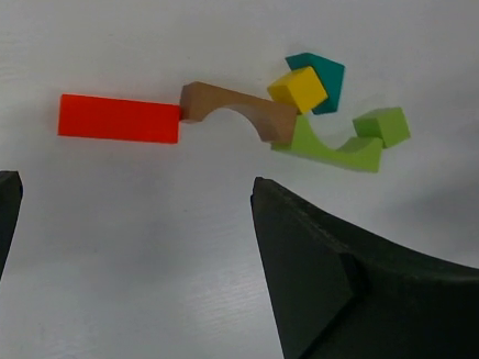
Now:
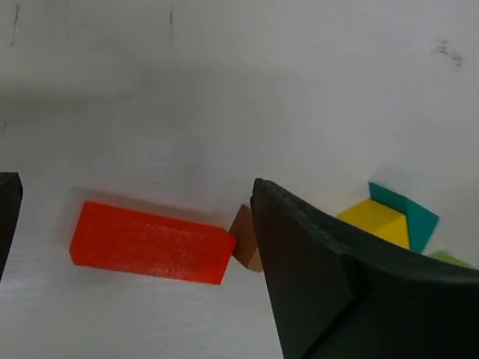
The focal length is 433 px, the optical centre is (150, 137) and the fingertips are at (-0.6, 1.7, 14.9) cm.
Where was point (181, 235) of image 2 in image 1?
[139, 111]
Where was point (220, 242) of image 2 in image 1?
[171, 114]
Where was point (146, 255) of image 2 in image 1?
[114, 127]
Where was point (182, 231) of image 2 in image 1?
[140, 108]
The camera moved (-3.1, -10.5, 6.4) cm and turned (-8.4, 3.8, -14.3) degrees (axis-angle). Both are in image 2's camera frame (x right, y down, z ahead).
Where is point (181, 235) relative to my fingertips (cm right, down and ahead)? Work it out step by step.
Same point in image 1: (139, 111)
Lens distortion: small
Without the rotation = (139, 111) rotated by (8.4, -3.8, 14.3) degrees = (125, 41)
Shift in y = 41 - 235 = -194 px
Pixels from centre = 41 - 137 = -96 px
Depth = (focal length × move down - pixels from centre × move ahead) / shift = (433 × (-10.5) - (-96) × 6.4) / (-194) = (-4546.5 - (-614.4)) / (-194) = -3932.1 / (-194) = 20.3 cm
Right of the camera = (x - centre x) × depth / focal length = (181 - 150) × 20.3 / 433 = 1.5 cm
Down from the camera = (y - centre y) × depth / focal length = (235 - 137) × 20.3 / 433 = 4.6 cm
Offset = (right, down, depth) - fingertips = (1.5, 4.6, 20.3) - (-0.6, 1.7, 14.9) = (2.1, 2.9, 5.4) cm
Between the fingers? no
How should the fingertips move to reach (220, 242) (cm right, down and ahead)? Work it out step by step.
Same point in image 1: (171, 114)
Lens distortion: small
Without the rotation = (171, 114) rotated by (8.4, -3.8, 14.3) degrees = (156, 53)
Shift in y = 53 - 242 = -189 px
Pixels from centre = 53 - 137 = -84 px
Depth = (focal length × move down - pixels from centre × move ahead) / shift = (433 × (-10.5) - (-84) × 6.4) / (-189) = (-4546.5 - (-537.6)) / (-189) = -4008.9 / (-189) = 21.2 cm
Right of the camera = (x - centre x) × depth / focal length = (220 - 150) × 21.2 / 433 = 3.4 cm
Down from the camera = (y - centre y) × depth / focal length = (242 - 137) × 21.2 / 433 = 5.1 cm
Offset = (right, down, depth) - fingertips = (3.4, 5.1, 21.2) - (-0.6, 1.7, 14.9) = (4.0, 3.4, 6.3) cm
Between the fingers? no
